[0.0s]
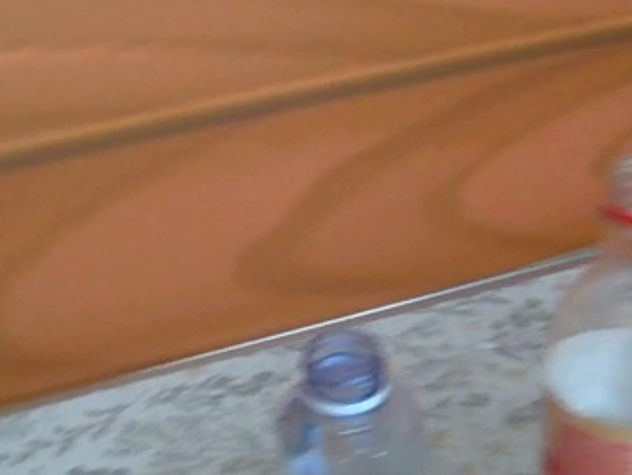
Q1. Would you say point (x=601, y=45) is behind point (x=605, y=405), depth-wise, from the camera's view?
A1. Yes.

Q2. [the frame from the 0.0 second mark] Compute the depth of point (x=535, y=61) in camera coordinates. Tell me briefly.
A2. 25.3 in, roughly.

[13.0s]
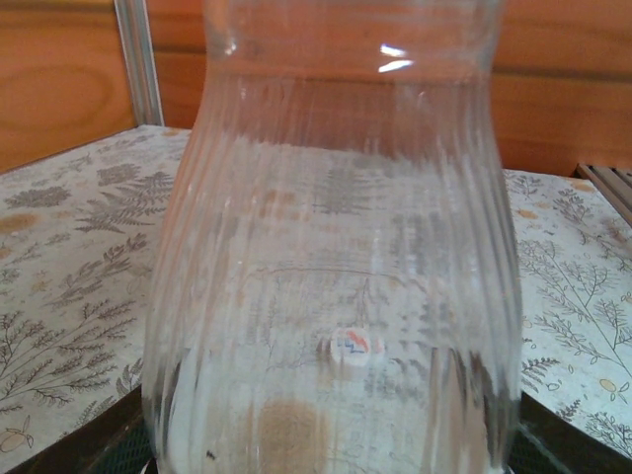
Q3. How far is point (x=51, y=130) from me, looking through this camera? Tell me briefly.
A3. Depth: 22.3 in.

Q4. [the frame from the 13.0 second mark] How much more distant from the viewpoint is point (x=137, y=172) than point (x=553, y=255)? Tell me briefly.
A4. Roughly 5.4 in.

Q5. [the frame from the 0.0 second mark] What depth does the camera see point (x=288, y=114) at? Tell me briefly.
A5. About 23.4 in.

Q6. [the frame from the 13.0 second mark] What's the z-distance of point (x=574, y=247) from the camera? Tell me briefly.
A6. Roughly 14.2 in.

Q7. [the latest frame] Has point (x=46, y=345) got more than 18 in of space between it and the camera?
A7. No.

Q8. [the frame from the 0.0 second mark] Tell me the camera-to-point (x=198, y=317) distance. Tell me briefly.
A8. The camera is 25.1 in from point (x=198, y=317).

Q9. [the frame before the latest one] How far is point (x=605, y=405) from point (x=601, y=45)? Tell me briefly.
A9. It comes to 18.9 in.

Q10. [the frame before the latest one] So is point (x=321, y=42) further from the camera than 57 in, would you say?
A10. No.

